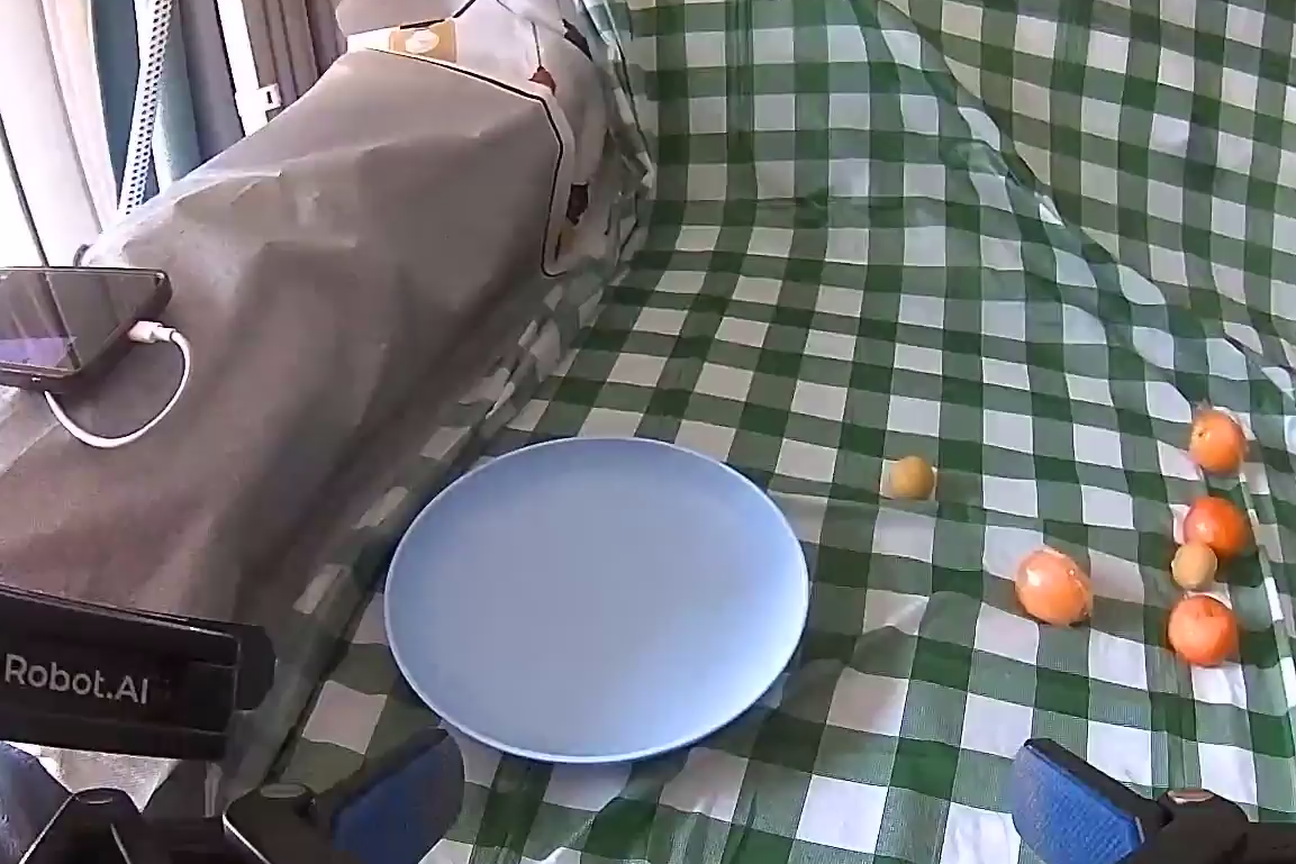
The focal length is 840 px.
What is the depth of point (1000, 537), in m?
0.444
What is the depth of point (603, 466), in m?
0.445
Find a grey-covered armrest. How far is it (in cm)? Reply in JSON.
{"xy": [320, 319], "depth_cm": 37.8}
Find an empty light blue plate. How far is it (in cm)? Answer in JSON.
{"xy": [598, 597], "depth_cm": 39.7}
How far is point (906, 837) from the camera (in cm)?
32.5
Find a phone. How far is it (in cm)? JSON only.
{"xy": [45, 336], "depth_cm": 26.9}
